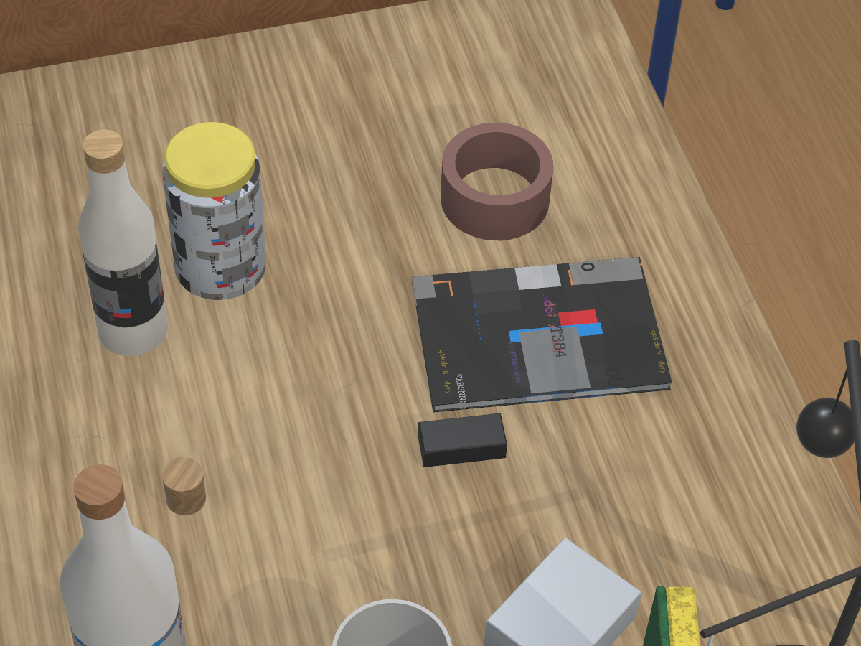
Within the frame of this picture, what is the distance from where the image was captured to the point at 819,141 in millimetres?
2640

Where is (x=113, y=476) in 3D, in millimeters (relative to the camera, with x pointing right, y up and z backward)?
(-198, -95, -1188)

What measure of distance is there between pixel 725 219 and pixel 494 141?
885mm

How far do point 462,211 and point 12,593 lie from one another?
1.688 ft

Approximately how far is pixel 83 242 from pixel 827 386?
117.1 cm

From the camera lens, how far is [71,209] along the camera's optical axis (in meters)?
1.715

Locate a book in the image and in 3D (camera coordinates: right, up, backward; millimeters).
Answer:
(539,334), at (93, -10, -1629)

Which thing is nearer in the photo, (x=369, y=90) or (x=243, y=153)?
(x=243, y=153)

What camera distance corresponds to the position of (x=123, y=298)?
5.101 feet

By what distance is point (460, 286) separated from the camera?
1659 millimetres

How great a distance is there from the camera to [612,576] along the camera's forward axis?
4.767 ft

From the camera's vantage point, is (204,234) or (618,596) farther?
(204,234)

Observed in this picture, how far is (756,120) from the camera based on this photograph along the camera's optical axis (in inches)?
104.82

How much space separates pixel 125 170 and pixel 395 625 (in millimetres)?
407

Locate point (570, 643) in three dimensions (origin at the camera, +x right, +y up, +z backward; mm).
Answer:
(104, -238, -1417)

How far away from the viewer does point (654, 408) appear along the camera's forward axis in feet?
5.242

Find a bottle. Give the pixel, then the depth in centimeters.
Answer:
[120, 253], 151.0 centimeters

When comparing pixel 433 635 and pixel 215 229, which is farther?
pixel 215 229

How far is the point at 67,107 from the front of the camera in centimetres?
179.2
